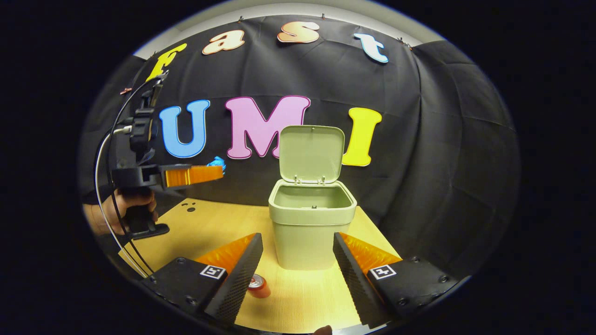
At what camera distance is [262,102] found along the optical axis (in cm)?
53.5

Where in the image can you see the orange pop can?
(257, 286)

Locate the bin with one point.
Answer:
[311, 225]

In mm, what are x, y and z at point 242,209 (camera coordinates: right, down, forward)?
(-311, 236, 769)

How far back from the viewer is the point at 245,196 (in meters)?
0.774

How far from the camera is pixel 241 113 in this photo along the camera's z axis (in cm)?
54.6

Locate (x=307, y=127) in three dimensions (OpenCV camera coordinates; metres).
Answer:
(0.027, -0.147, 0.417)

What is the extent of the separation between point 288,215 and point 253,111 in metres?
0.487

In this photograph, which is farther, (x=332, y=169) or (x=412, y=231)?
(x=412, y=231)

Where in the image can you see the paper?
[217, 163]

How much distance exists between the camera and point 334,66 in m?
0.474

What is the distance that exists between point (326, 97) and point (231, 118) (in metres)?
0.410

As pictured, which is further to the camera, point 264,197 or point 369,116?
point 264,197

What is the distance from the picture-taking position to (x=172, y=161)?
1.938ft

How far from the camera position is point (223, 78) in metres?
0.465

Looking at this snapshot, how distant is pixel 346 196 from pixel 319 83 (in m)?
0.510

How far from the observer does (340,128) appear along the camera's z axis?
0.595 meters

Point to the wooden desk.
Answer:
(219,228)

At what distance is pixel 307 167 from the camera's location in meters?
0.475

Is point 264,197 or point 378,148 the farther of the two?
point 264,197

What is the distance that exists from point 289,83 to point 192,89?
46.9 centimetres
